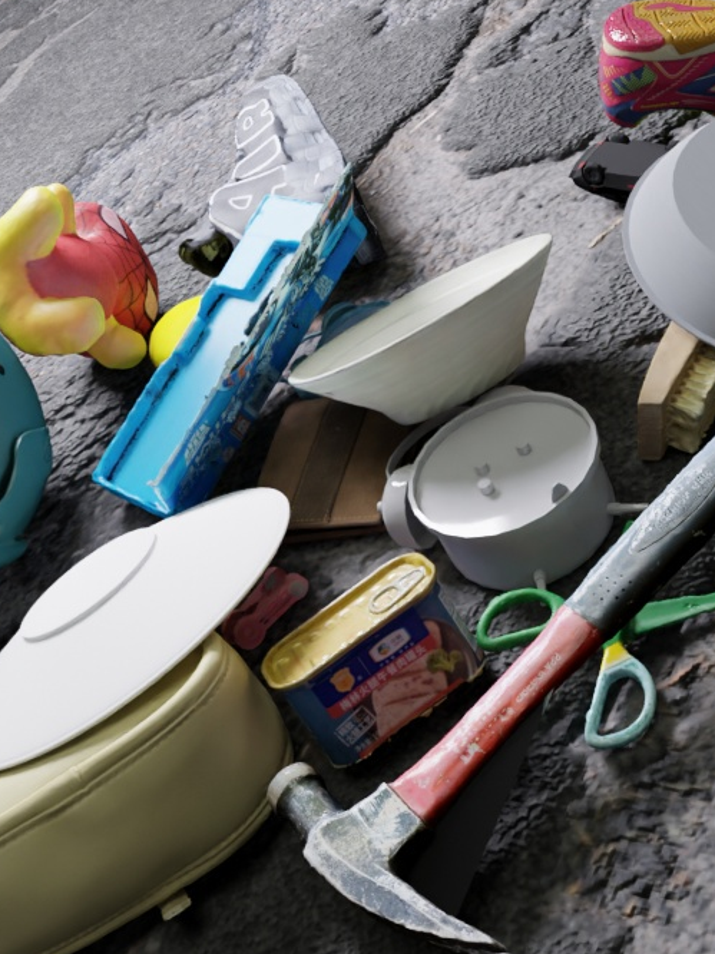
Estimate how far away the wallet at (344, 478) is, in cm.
82.7
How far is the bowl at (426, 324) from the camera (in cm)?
78.3
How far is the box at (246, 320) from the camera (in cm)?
87.1
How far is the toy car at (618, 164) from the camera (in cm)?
90.3
